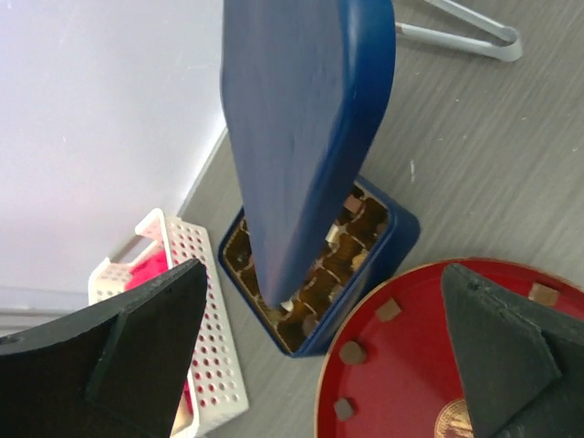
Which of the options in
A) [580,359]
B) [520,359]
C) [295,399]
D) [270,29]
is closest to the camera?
[580,359]

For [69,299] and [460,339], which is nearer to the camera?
[460,339]

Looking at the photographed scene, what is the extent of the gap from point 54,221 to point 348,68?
62.2 cm

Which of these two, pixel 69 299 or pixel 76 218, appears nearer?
pixel 76 218

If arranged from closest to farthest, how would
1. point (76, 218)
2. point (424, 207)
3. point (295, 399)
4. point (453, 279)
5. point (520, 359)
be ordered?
point (520, 359), point (453, 279), point (424, 207), point (295, 399), point (76, 218)

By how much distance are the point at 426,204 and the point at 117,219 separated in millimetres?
494

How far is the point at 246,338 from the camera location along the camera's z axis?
51.2 cm

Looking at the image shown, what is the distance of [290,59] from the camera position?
14.0 centimetres

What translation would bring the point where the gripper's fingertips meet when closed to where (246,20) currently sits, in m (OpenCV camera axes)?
(-0.035, -0.122, 0.059)

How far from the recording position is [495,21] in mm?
376

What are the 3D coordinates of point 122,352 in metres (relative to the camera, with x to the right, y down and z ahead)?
(-0.038, 0.030, 0.092)

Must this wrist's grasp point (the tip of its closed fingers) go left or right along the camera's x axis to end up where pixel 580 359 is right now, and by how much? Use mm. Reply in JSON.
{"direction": "right", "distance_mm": 37}

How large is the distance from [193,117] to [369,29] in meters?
0.576

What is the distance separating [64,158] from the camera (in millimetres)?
565

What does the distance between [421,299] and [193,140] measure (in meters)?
0.453

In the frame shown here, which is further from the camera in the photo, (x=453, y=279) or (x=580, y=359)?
(x=453, y=279)

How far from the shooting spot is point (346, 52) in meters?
0.096

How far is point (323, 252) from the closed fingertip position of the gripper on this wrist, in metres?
0.259

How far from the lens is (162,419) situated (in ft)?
0.368

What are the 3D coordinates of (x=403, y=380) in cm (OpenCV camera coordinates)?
(10.5, 15.1, 35.8)

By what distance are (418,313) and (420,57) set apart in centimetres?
28.0

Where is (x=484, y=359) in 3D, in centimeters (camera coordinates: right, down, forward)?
(5.2, 3.8, 10.1)

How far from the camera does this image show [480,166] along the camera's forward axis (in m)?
0.356

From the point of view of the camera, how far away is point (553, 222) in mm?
305

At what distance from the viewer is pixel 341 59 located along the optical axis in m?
0.098

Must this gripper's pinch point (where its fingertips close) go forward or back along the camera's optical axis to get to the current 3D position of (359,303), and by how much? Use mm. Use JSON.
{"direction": "forward", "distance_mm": 228}

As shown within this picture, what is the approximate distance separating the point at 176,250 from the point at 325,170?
1.487 feet
